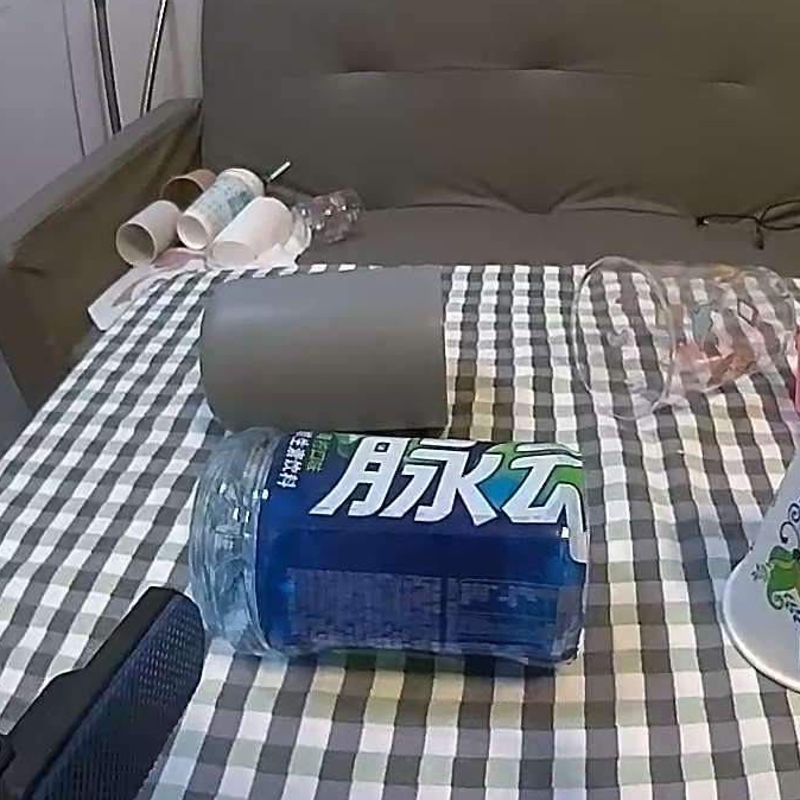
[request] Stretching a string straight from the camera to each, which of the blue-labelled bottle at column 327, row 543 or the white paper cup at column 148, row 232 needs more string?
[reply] the white paper cup
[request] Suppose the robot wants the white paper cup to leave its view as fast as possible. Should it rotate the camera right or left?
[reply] right
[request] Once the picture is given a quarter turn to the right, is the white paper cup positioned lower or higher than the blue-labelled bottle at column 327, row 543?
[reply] higher
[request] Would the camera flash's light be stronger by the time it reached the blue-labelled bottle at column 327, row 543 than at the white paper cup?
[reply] yes
